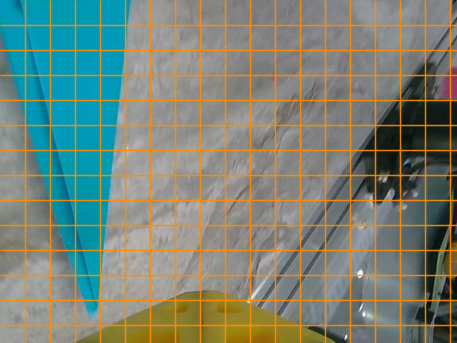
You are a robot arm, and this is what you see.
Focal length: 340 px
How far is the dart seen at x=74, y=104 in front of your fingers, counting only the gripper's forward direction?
3.8cm

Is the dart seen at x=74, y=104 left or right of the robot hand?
Left

